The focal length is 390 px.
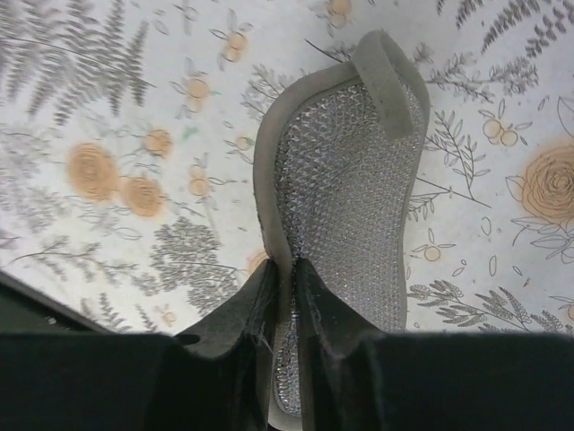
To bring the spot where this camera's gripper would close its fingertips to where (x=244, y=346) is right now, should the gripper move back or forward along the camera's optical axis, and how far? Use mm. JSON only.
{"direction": "back", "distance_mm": 77}

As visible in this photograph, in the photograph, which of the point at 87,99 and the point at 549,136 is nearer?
the point at 549,136

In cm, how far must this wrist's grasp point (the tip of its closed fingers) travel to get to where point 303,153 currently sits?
4.4

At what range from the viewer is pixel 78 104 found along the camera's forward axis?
0.839 ft

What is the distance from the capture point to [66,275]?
294 millimetres

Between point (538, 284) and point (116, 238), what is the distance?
27.4 cm

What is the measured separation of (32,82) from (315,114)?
0.22m

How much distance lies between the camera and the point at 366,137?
0.16m

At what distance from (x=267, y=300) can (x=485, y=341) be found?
0.08m

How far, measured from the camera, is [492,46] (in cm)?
19.8

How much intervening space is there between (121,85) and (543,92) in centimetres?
24.2

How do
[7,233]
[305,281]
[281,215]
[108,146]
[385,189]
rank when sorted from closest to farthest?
[305,281], [281,215], [385,189], [108,146], [7,233]

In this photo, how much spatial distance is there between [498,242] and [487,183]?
3.5 cm

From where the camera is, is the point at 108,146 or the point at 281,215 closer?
the point at 281,215

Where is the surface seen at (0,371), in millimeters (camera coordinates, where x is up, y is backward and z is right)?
(-13, -32, -24)

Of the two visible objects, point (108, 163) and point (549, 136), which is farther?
point (108, 163)

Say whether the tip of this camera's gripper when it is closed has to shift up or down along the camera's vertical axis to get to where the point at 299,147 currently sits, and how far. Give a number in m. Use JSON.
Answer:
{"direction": "up", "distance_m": 0.044}

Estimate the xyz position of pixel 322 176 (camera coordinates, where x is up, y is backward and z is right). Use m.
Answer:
(0.015, -0.148, 0.014)

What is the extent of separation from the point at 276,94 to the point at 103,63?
0.11m

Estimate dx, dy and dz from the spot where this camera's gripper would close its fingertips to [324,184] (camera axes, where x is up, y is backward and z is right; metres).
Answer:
(0.032, -0.001, 0.015)

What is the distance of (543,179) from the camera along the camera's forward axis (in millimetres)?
208

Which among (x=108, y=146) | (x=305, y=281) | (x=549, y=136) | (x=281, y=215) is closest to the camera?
(x=305, y=281)

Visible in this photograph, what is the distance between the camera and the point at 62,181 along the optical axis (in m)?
0.27

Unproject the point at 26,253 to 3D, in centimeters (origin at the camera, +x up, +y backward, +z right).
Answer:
(-2.9, -29.7, -20.1)

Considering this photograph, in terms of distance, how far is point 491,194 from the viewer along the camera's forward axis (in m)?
0.22

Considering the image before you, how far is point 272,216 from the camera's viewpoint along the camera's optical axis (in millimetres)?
136

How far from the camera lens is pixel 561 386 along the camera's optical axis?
3.1 centimetres
